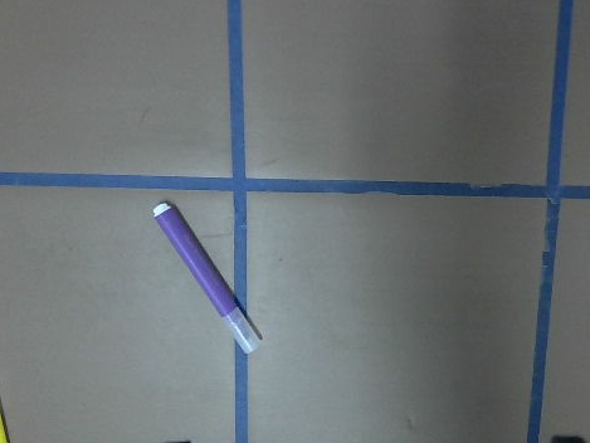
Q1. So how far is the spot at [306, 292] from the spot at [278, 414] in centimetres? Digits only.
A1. 10.7

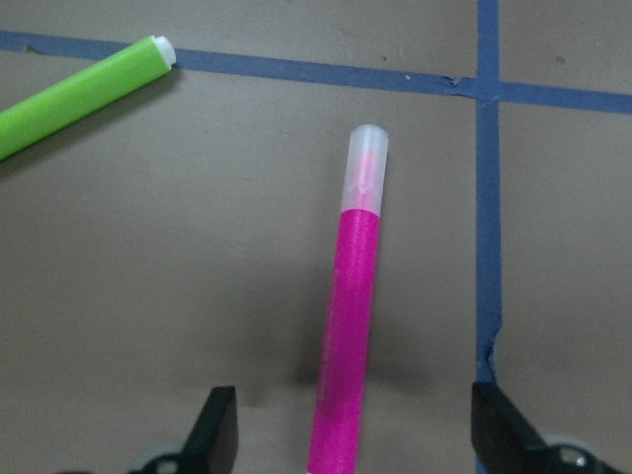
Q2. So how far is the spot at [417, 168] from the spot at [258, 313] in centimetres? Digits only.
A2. 8.8

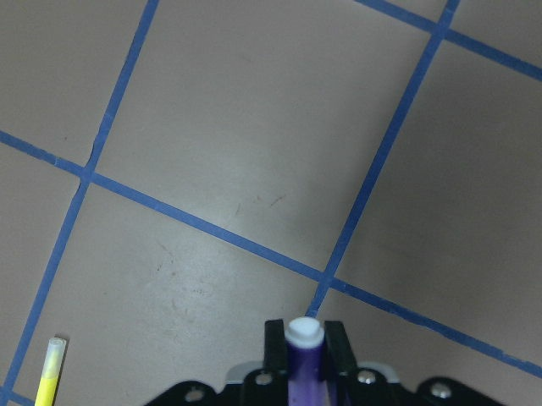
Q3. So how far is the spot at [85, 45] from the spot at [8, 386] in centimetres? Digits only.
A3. 34.5

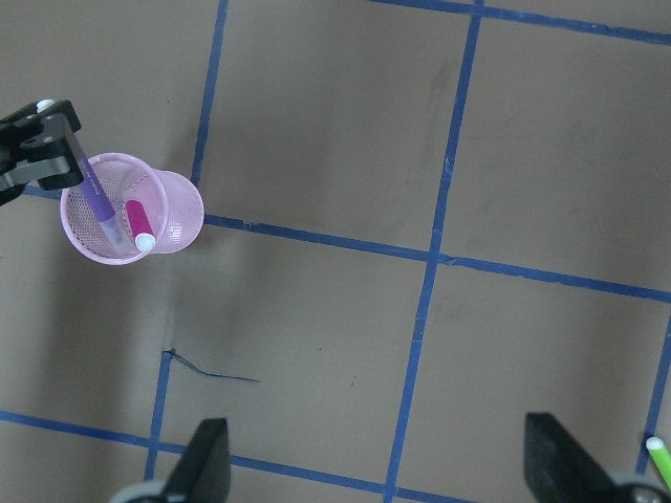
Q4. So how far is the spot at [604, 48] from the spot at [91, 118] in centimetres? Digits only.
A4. 50.5

